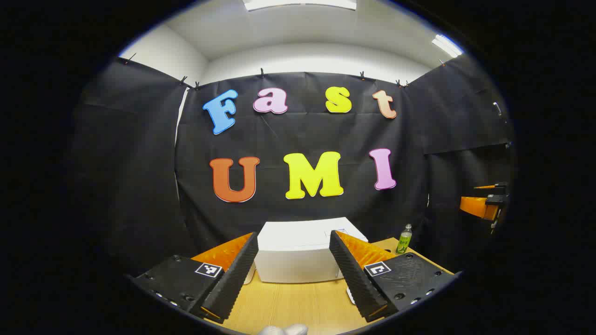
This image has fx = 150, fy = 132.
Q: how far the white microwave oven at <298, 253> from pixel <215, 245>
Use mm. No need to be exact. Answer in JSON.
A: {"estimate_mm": 696}
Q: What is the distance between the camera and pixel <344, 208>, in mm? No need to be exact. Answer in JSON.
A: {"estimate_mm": 857}
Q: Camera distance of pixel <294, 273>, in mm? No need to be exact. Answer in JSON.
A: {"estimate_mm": 434}
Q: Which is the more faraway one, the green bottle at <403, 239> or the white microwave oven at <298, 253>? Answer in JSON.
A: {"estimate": "green bottle"}
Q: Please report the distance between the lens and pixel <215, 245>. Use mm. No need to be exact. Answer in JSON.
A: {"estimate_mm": 772}
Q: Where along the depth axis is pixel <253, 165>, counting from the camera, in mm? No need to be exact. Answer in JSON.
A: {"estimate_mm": 852}
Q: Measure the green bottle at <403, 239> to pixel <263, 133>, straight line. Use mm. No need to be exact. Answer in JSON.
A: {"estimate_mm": 1046}
